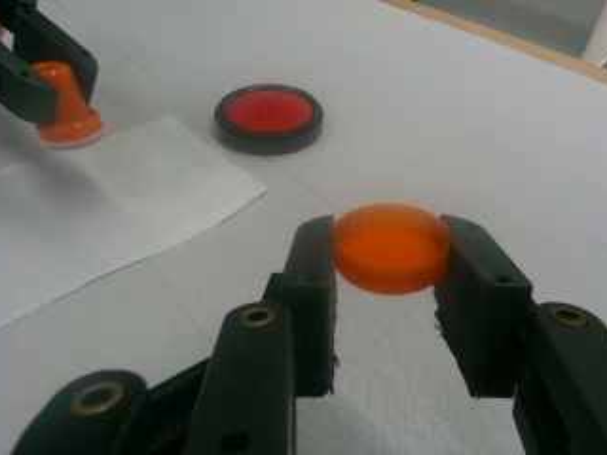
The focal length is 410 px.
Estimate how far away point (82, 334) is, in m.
0.159
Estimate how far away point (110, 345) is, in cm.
15.7
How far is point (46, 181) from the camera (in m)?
0.221
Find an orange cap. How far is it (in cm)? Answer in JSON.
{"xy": [74, 129], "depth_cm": 17.9}
